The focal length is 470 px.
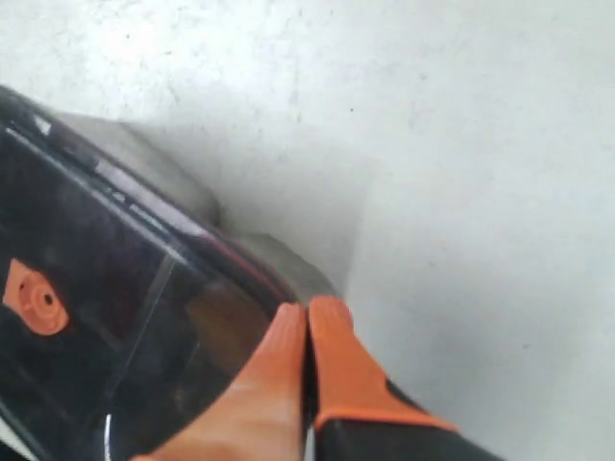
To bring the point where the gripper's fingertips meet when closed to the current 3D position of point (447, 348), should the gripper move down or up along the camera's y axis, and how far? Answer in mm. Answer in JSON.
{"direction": "down", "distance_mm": 29}

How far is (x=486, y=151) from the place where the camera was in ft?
0.648

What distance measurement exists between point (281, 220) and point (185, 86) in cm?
9.0

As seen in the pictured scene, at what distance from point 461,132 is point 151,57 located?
172 millimetres

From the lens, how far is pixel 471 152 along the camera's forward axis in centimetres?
20.0

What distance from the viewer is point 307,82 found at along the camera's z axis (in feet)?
0.746

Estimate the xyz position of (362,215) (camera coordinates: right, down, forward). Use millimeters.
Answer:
(27, 2, 224)

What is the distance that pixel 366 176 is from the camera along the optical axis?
0.221m

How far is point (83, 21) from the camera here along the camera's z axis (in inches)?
11.08

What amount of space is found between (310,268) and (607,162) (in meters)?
0.133

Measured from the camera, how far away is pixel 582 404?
0.194 m

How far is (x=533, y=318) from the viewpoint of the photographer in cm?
19.8

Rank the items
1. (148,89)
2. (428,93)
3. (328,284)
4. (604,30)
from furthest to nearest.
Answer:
(148,89) → (328,284) → (428,93) → (604,30)

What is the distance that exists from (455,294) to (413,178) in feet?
0.179

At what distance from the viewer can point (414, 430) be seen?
0.212 feet

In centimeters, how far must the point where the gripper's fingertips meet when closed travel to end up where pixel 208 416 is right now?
5.2

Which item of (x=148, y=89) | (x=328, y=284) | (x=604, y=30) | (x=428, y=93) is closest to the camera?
(x=604, y=30)

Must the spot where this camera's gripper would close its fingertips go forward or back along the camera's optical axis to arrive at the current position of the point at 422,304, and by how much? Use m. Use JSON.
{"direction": "forward", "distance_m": 0.097}

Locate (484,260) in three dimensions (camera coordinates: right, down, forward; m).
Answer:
(0.076, 0.022, 0.203)

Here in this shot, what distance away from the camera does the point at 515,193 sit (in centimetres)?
19.5

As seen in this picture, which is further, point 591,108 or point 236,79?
point 236,79

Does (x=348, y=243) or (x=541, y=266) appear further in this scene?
(x=348, y=243)

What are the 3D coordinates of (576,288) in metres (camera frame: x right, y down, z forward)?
(0.107, 0.031, 0.190)

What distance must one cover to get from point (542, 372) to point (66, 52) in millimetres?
307

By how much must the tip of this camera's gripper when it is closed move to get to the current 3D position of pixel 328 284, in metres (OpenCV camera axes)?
(0.009, 0.003, 0.114)

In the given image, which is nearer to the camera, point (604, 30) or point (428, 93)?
point (604, 30)

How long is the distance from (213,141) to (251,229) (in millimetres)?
51
